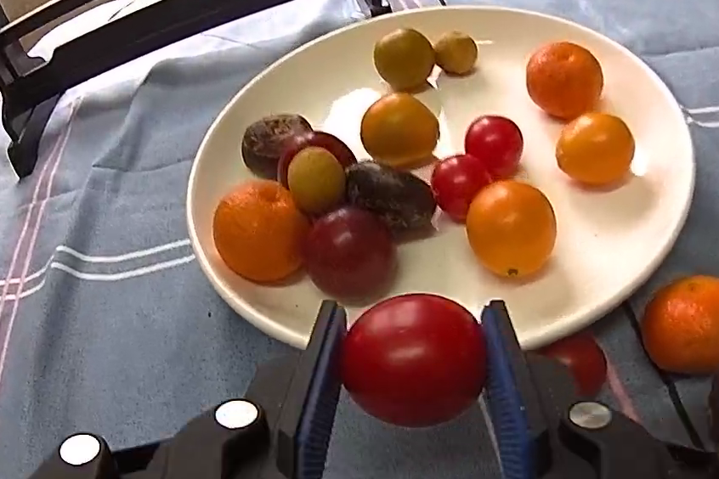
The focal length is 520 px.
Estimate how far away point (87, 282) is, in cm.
25.7
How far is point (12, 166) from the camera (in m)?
0.371
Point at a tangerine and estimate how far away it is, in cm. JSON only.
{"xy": [259, 229], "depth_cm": 21.3}
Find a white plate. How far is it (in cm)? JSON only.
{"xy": [614, 240], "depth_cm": 22.1}
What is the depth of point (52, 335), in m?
0.222
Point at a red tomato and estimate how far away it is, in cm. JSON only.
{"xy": [410, 352], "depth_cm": 10.1}
